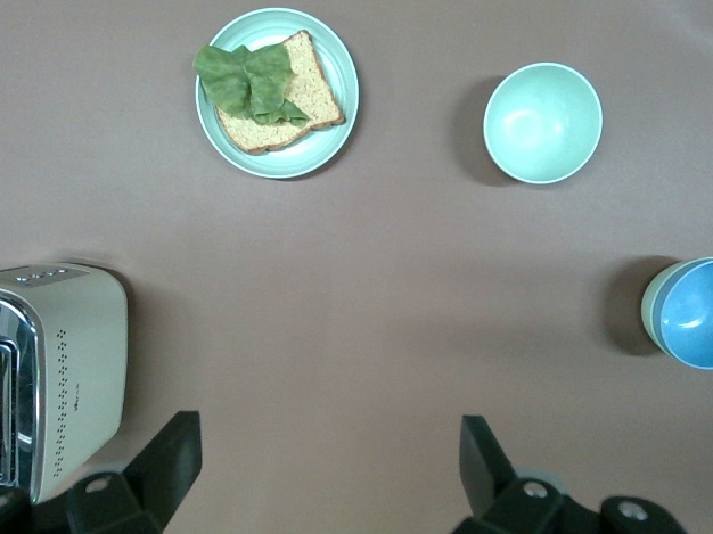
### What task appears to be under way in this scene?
A sandwich or similar simple meal appears to be in preparation.

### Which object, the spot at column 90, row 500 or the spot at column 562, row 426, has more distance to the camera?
The spot at column 562, row 426 is the farther one.

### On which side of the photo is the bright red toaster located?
The toaster is whitish, not red; it is on the left.

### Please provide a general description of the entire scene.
A plain greyish-beige surface holds a pale turquoise plate with a slice of bread and a green leaf, a mint-coloured bowl at the upper right, and stacked bowls with a blue one on top at the right edge. A whitish toaster with a shiny metallic end stands at the left. Two dark gripper fingers extend into view from the bottom edge.

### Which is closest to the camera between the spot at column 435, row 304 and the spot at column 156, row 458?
I'd say the spot at column 156, row 458.

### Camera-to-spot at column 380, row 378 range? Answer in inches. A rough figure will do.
Its depth is about 24 in.

